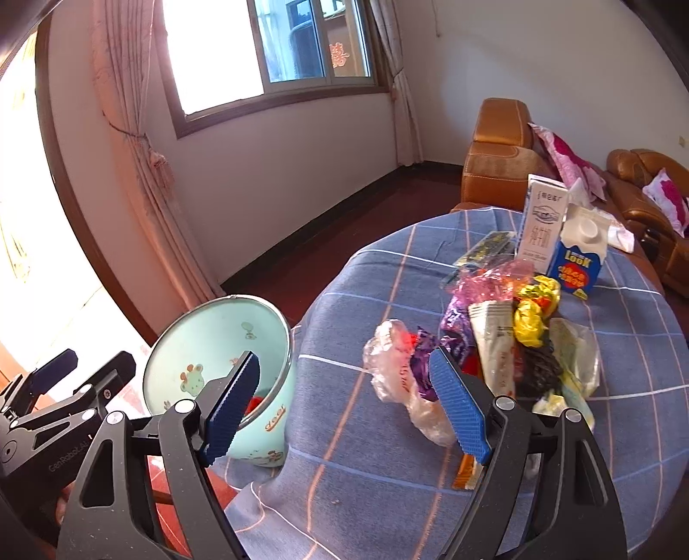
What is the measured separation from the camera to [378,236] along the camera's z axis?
5.433 feet

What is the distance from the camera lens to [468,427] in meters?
0.069

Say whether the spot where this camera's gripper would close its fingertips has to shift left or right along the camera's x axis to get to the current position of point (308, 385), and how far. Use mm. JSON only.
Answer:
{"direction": "left", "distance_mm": 31}

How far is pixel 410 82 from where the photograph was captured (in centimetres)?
193.6

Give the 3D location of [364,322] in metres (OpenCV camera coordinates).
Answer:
(0.025, 0.043, 0.283)

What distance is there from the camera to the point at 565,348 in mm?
178

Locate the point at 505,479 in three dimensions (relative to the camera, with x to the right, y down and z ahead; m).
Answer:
(0.039, 0.046, 0.040)

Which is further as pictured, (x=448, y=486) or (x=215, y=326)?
(x=215, y=326)

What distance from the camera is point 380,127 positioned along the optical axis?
6.409ft

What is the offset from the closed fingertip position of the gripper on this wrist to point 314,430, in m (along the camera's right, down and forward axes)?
(-0.023, 0.086, 0.065)

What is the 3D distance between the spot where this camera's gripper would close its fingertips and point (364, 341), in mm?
138

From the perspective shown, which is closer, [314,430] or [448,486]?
[448,486]

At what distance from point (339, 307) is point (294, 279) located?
113.5 cm

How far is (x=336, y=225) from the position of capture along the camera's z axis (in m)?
1.838

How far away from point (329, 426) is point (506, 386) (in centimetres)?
14.2

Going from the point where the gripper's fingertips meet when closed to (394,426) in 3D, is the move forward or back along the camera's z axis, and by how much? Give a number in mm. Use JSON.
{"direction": "forward", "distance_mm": 61}

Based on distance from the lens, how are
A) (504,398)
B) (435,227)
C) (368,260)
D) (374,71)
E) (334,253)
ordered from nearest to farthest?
1. (504,398)
2. (368,260)
3. (435,227)
4. (334,253)
5. (374,71)

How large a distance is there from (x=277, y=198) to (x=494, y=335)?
141.3 cm

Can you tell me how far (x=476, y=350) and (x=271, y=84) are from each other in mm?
1576

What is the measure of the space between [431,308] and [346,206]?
5.672 feet

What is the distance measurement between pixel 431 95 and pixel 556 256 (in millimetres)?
2457

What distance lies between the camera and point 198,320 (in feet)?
1.192

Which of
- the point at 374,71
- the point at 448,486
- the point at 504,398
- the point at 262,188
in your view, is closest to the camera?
the point at 504,398

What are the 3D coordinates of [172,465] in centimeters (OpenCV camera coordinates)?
(-4.1, 4.5, 4.4)

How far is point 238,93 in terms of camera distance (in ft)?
3.401

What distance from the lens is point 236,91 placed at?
102.1 centimetres

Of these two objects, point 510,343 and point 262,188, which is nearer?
point 510,343
